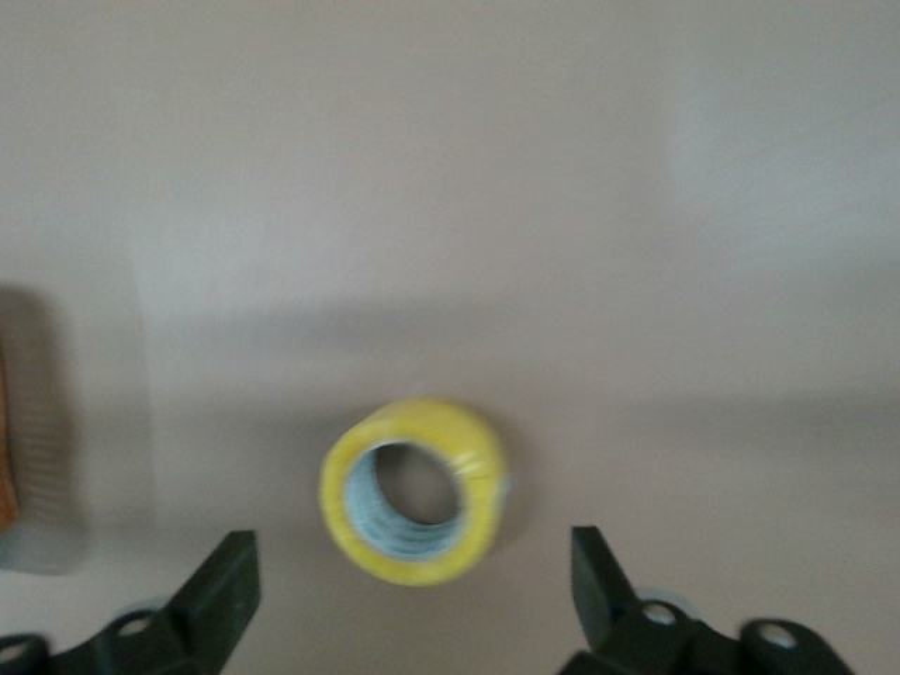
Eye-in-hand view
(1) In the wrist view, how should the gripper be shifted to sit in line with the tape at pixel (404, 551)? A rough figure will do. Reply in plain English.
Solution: Depth aside, aligning with the tape at pixel (404, 551) needs a move of 0.02 meters to the left and 0.09 meters down.
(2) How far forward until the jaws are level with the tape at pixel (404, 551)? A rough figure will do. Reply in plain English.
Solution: The approach-axis offset between the TCP and the tape at pixel (404, 551) is 0.16 meters.
